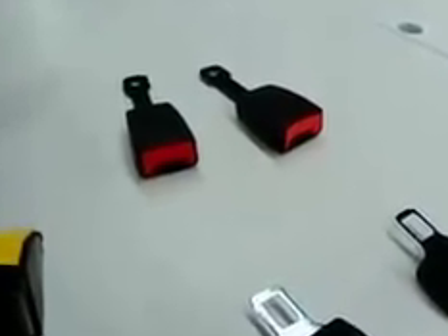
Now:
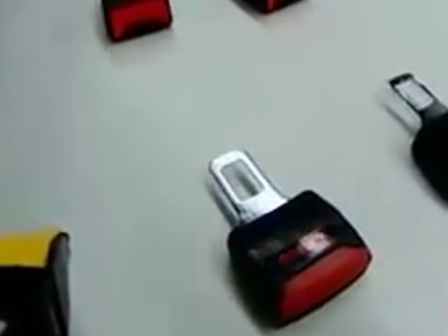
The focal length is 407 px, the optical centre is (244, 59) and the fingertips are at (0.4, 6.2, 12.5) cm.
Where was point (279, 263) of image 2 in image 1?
out of view
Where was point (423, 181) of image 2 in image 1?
[427, 299]
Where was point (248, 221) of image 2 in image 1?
out of view
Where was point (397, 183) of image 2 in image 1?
[405, 303]
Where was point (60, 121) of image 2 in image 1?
[104, 257]
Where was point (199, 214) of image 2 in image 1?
out of view
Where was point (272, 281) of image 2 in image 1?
out of view
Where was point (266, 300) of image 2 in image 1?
out of view
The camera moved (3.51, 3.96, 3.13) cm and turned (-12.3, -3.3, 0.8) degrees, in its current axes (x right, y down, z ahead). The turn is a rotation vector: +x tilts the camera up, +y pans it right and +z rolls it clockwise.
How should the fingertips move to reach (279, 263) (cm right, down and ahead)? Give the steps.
Same point in image 1: out of view, so can't triangulate
Depth by eye ≈ 14.0 cm
Right of the camera ≈ 1.3 cm
Down from the camera ≈ 7.7 cm
From the fingertips = (right, down, depth) − fingertips = (1.3, 7.7, 14.0) − (0.4, 6.2, 12.5) = (0.9, 1.5, 1.5) cm
If I closed now, would that point be between the fingertips? maybe
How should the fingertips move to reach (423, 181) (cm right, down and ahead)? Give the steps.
Same point in image 1: (427, 299)
Lens distortion: too large to triangulate
Depth by eye ≈ 19.6 cm
Right of the camera ≈ 9.6 cm
Down from the camera ≈ 6.5 cm
From the fingertips = (right, down, depth) − fingertips = (9.6, 6.5, 19.6) − (0.4, 6.2, 12.5) = (9.2, 0.3, 7.1) cm
If I closed now, would that point be between the fingertips? no
